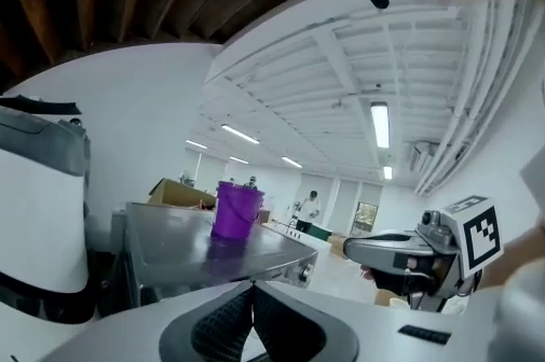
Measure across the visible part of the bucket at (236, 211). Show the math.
Physical span ≈ 12.8 cm
Opposite edges: (217, 208), (256, 216)
Apparent span = √((256 - 217)² + (216 - 208)²) = 40 px
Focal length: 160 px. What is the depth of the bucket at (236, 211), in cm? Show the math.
Distance = focal length · physical span / apparent span = 160 · 12.8 / 40 = 51.2 cm
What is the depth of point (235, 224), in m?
0.506
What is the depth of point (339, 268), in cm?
308.1
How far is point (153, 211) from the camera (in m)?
0.561
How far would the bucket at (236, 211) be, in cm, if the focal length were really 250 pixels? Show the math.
Distance = focal length · physical span / apparent span = 250 · 12.8 / 40 = 80.0 cm
